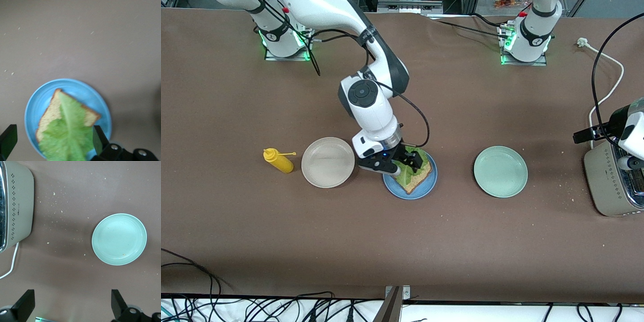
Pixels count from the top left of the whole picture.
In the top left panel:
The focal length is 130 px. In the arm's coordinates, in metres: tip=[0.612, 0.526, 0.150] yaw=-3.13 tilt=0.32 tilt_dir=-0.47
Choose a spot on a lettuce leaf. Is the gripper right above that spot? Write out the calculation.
Lettuce leaf: at (67, 134)
Going straight down, the gripper lands at: (73, 112)
Error right in the picture: about -0.015 m
Error up in the picture: about -0.047 m
Picture right, in the arm's axes = (cos(yaw), sin(yaw)) = (cos(-3.13), sin(-3.13)) = (-1.000, -0.012)
Picture up, in the arm's axes = (-sin(yaw), cos(yaw)) = (0.012, -1.000)
Move = error right * picture right + error up * picture up = -0.015 * (-1.000, -0.012) + (-0.047) * (0.012, -1.000) = (0.014, 0.047) m
New position = tip + move = (0.612, 0.526) + (0.014, 0.047) = (0.626, 0.573) m
Length of the move = sqrt(0.014^2 + 0.047^2) = 0.049 m
Lined up (within 0.02 m)? 0.049 >= 0.02, so no
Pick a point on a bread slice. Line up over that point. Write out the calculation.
Bread slice: at (50, 115)
Going straight down, the gripper lands at: (73, 112)
Error right in the picture: about -0.058 m
Error up in the picture: about -0.015 m
Picture right, in the arm's axes = (cos(yaw), sin(yaw)) = (cos(-3.13), sin(-3.13)) = (-1.000, -0.012)
Picture up, in the arm's axes = (-sin(yaw), cos(yaw)) = (0.012, -1.000)
Move = error right * picture right + error up * picture up = -0.058 * (-1.000, -0.012) + (-0.015) * (0.012, -1.000) = (0.058, 0.016) m
New position = tip + move = (0.612, 0.526) + (0.058, 0.016) = (0.670, 0.542) m
Length of the move = sqrt(0.058^2 + 0.016^2) = 0.060 m
Lined up before moving (within 0.02 m)? 0.060 >= 0.02, so no
